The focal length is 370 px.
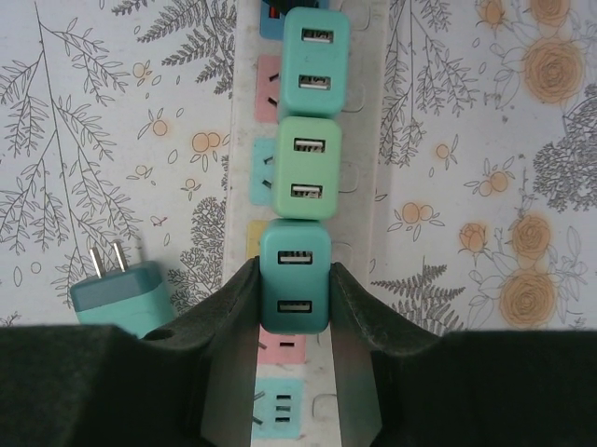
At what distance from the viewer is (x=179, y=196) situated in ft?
0.701

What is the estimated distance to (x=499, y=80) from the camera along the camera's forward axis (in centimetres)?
22.7

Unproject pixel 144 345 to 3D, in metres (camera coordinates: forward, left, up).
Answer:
(0.041, 0.017, -0.014)

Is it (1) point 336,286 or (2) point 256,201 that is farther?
(2) point 256,201

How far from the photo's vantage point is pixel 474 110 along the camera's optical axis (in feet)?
0.745

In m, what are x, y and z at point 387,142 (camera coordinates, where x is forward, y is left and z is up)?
(0.223, -0.053, 0.049)

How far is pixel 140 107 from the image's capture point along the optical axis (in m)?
0.208

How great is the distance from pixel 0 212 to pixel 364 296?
215 mm

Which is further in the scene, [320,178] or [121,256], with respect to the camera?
[121,256]

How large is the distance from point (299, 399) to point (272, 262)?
100mm

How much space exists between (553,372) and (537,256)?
24.5 cm

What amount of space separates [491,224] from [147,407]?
238 mm

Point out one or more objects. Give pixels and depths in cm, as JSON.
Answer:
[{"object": "table", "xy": [76, 141], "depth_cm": 20.6}, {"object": "loose plug", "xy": [121, 293], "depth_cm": 18.8}, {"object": "power strip", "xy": [358, 196], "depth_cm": 19.3}, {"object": "green plug", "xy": [311, 168], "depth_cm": 14.1}]

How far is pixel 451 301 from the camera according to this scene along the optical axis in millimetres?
234

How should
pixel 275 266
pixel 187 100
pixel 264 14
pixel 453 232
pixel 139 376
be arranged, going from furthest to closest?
1. pixel 453 232
2. pixel 187 100
3. pixel 264 14
4. pixel 275 266
5. pixel 139 376

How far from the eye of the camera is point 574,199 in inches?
9.36

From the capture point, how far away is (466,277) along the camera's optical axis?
0.234 metres

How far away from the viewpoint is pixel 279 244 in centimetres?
13.7
